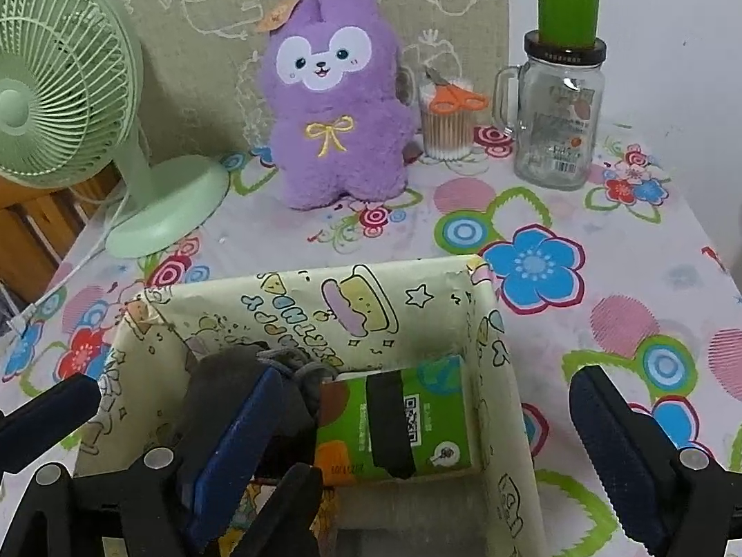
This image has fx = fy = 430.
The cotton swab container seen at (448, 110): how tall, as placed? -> 82 mm
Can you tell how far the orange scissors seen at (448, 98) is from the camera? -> 372 mm
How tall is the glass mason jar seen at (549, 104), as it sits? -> 133 mm
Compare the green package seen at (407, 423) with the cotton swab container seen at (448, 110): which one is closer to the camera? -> the green package
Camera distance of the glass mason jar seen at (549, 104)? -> 336 mm
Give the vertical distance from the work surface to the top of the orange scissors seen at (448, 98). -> 82 mm
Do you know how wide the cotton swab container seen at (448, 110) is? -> 57 mm
